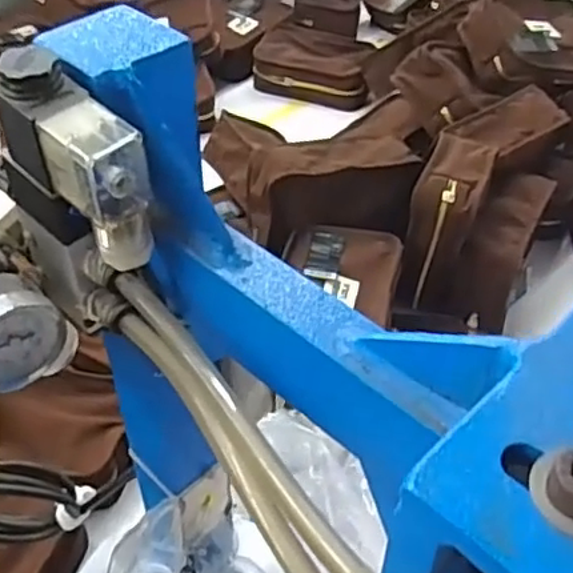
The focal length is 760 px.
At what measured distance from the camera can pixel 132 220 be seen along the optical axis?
0.248 metres

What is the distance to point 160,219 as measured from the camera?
26.6 centimetres

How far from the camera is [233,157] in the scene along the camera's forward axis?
3.113 ft

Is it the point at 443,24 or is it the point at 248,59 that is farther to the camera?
the point at 248,59

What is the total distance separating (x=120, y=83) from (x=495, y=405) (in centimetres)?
15.7

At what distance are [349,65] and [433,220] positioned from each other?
46.5cm

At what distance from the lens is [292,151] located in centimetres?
82.1

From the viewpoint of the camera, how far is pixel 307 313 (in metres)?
0.237

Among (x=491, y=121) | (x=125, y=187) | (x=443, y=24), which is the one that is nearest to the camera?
(x=125, y=187)

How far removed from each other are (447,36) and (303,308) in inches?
35.03

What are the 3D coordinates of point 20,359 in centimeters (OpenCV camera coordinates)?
(-10.5, 2.9, 29.8)

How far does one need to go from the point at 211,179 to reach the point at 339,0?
0.532 meters

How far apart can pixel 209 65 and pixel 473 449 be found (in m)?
1.072

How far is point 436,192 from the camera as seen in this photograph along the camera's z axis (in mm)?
781

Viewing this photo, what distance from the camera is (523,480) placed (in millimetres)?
154

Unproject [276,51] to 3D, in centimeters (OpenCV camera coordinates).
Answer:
(-1.6, -36.6, 117.3)

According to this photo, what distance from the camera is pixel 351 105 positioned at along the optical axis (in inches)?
46.62

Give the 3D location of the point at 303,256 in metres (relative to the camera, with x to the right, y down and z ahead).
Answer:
(0.017, -0.032, 0.795)

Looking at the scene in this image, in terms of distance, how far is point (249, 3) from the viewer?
129.0 centimetres

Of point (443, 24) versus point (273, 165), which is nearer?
point (273, 165)

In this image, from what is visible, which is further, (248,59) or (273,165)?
(248,59)

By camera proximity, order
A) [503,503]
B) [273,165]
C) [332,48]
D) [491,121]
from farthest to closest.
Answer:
[332,48], [491,121], [273,165], [503,503]

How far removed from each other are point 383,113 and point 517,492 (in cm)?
90.1
